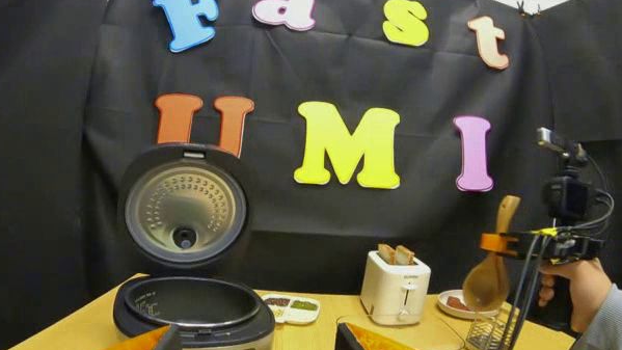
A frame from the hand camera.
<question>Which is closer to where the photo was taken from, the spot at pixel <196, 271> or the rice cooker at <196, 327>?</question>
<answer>the rice cooker at <196, 327></answer>
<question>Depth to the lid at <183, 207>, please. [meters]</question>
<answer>roughly 0.518 metres</answer>
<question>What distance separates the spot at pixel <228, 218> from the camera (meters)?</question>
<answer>roughly 0.542 metres</answer>
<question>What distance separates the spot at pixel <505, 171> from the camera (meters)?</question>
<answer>roughly 1.002 metres</answer>
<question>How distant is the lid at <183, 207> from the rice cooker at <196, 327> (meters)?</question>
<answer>roughly 0.240 metres</answer>
